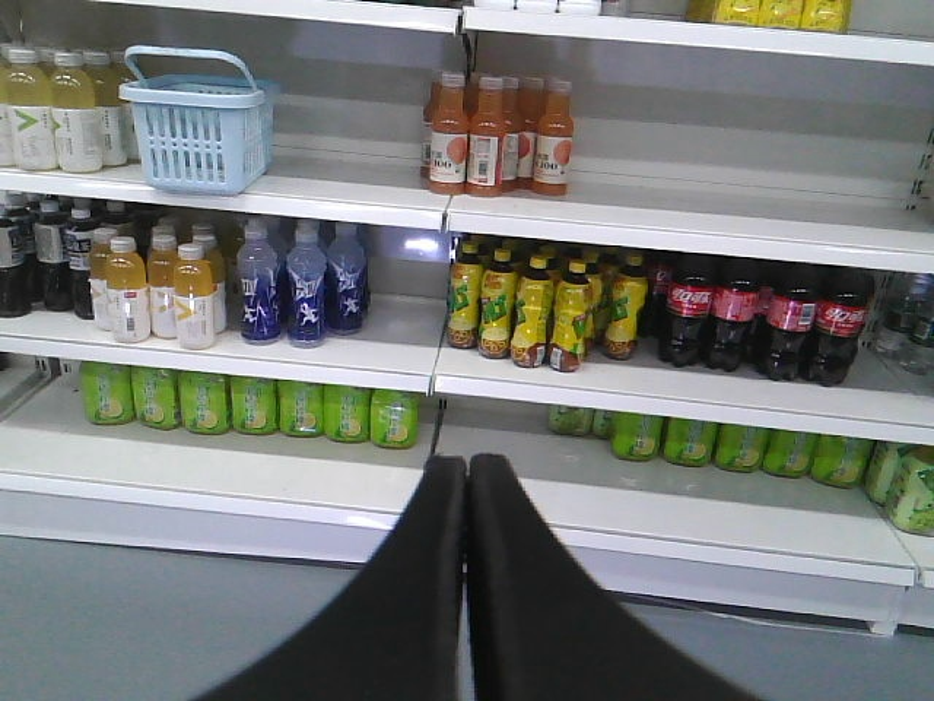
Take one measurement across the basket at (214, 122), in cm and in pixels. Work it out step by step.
Physical size ~ 23.9 cm
Edge pixels: (133, 117), (272, 126)
Size in the image = sqrt((272 - 133)**2 + (126 - 117)**2) = 139 px
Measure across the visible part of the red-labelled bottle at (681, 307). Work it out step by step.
Physical size ~ 7.0 cm
Edge pixels: (668, 304), (706, 314)
Size in the image = sqrt((706 - 668)**2 + (314 - 304)**2) = 39 px
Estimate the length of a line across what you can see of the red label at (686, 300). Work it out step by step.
Physical size ~ 7.5 cm
Edge pixels: (667, 298), (709, 304)
Size in the image = sqrt((709 - 667)**2 + (304 - 298)**2) = 42 px
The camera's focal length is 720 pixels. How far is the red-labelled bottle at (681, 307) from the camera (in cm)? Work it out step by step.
Distance = focal length * physical size / size in the image = 720 * 7.0 / 39 = 129.2 cm
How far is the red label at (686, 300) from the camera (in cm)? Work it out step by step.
Distance = focal length * physical size / size in the image = 720 * 7.5 / 42 = 128.6 cm
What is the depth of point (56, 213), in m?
1.358
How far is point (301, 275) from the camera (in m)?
1.292
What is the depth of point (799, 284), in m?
1.297
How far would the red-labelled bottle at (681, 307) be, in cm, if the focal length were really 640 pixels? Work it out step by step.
Distance = focal length * physical size / size in the image = 640 * 7.0 / 39 = 114.9 cm
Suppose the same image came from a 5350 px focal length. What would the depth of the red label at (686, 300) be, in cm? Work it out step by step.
Distance = focal length * physical size / size in the image = 5350 * 7.5 / 42 = 955.4 cm
